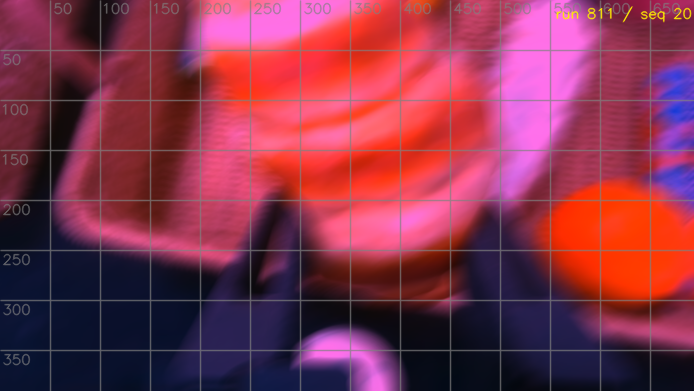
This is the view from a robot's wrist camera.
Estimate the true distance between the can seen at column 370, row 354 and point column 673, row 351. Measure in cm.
21.6
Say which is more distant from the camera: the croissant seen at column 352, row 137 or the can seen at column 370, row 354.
can
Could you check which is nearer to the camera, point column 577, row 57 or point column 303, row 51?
point column 303, row 51
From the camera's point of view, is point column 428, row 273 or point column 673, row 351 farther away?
point column 673, row 351
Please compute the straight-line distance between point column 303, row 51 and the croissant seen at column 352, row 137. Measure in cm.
2.0
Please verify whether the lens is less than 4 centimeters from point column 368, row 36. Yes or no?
no
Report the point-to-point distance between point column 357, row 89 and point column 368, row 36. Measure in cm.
1.0
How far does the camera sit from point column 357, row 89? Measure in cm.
7.6
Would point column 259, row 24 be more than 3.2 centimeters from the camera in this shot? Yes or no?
yes
